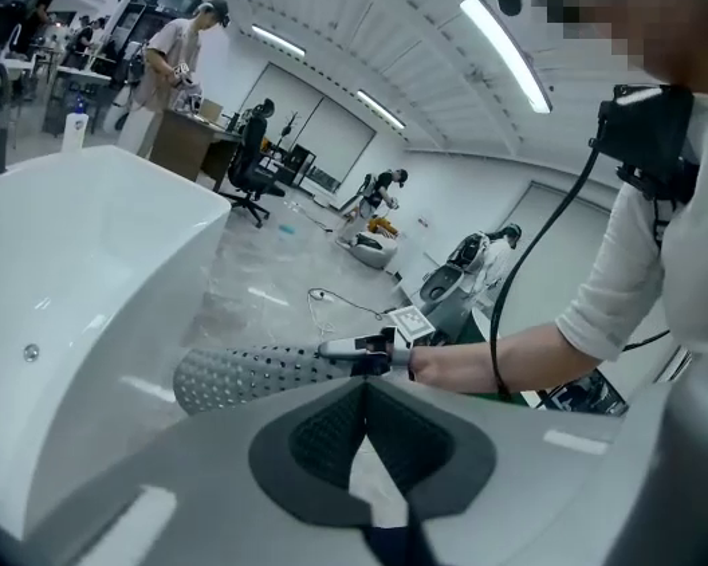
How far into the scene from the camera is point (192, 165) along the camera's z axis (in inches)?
45.83

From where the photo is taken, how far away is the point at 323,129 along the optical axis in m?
4.364

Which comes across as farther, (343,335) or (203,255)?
(343,335)

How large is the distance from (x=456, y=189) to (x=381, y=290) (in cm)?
232.9

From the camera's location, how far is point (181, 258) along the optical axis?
452mm

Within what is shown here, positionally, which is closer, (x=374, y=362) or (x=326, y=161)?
(x=374, y=362)

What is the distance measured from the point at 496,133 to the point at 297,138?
4.456m

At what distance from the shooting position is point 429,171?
3929 mm

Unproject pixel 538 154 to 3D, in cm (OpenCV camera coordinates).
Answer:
(249.3, -176.9, 184.2)

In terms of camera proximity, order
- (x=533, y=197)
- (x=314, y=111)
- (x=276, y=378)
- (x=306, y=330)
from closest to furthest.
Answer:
(x=276, y=378) < (x=306, y=330) < (x=533, y=197) < (x=314, y=111)

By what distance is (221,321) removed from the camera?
97.2cm

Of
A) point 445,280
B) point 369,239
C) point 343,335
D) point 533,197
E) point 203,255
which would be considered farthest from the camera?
point 369,239

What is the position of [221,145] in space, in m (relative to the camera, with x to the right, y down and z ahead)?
(-1.370, -1.393, 1.637)

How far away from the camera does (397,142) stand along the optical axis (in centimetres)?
472.0

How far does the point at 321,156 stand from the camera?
4696 mm

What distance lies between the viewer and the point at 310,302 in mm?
1581

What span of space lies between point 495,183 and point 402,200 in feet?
7.026

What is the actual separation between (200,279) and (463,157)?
14.656 feet

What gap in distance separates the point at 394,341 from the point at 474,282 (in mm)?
1687

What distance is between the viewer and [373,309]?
2.105 meters

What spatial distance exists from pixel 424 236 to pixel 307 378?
346.1cm

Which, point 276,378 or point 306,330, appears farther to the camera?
point 306,330

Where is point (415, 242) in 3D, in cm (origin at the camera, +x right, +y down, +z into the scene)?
(106.5, -72.1, 339.6)
